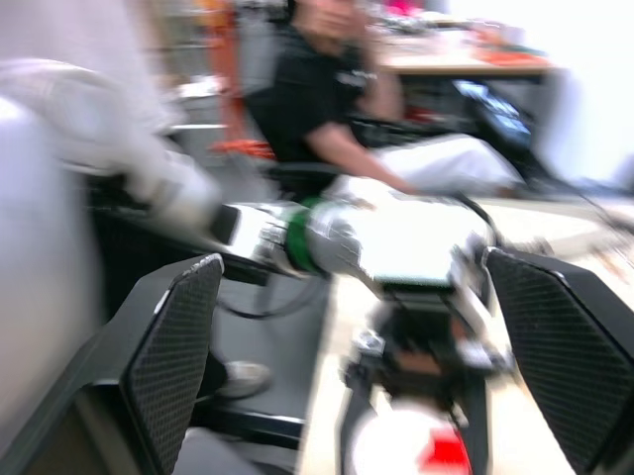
distance from camera to the spot at (x=163, y=311)? (in centimeters)
Answer:
about 6.7 cm
Tell me how far into the scene the spot at (x=428, y=404) sits, measured from the camera. (in centimeters)
Answer:
about 17.6 cm
Say how much deeper the spot at (x=211, y=257) sits than the spot at (x=559, y=330). (in centimeters)
Answer:
about 2.7 cm
